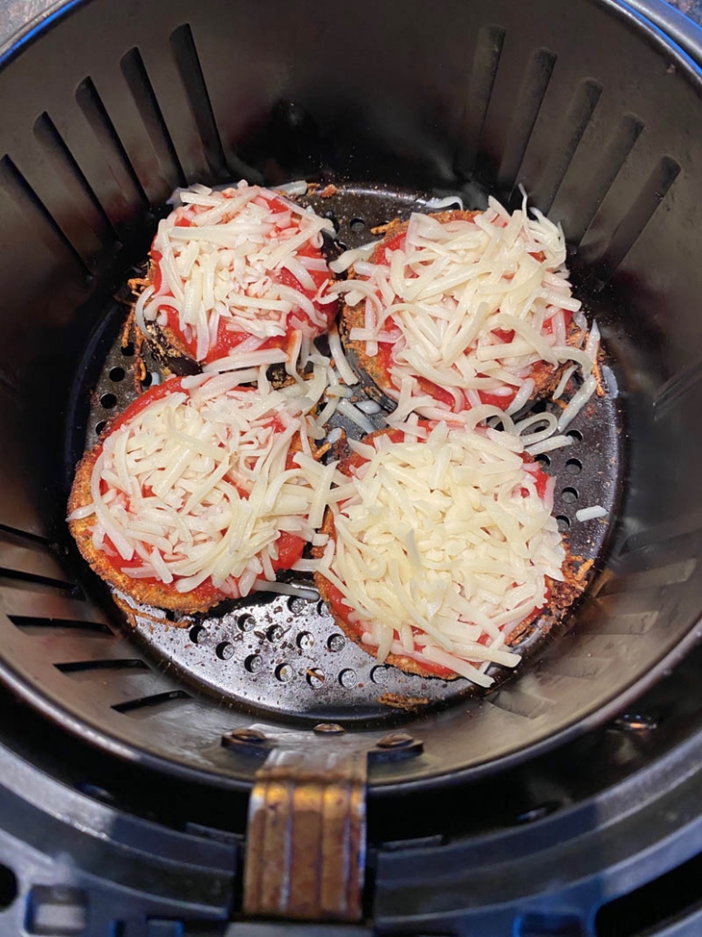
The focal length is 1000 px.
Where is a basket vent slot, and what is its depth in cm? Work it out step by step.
Position in the image: (198, 96)
Opposite edges: (178, 27), (223, 177)
Size in pixels = sqrt((223 - 178)**2 + (177 - 27)**2) = 157 px
True size ~ 5.2 cm
Distance from the camera = focal length * true size / size in pixels = 1000 * 5.2 / 157 = 33.1 cm
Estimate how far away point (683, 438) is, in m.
0.320
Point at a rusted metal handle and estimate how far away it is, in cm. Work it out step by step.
Position in the image: (307, 836)
Opposite edges: (297, 916), (318, 748)
Size in pixels = sqrt((318 - 297)**2 + (916 - 748)**2) = 169 px
True size ~ 4.0 cm
Distance from the camera = focal length * true size / size in pixels = 1000 * 4.0 / 169 = 23.7 cm
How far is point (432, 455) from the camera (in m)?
0.321
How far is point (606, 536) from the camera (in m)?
0.348
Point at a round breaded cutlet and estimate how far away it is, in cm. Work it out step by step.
Position in the image: (515, 637)
Opposite edges: (315, 573), (566, 613)
Size in pixels = sqrt((566 - 315)**2 + (613 - 573)**2) = 254 px
True size ~ 8.6 cm
Distance from the camera = focal length * true size / size in pixels = 1000 * 8.6 / 254 = 33.9 cm
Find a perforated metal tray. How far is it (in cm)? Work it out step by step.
Position in the image: (305, 630)
Opposite edges: (215, 694), (485, 199)
Size in pixels = sqrt((485 - 215)**2 + (694 - 199)**2) = 564 px
True size ~ 19.4 cm
Distance from the camera = focal length * true size / size in pixels = 1000 * 19.4 / 564 = 34.4 cm
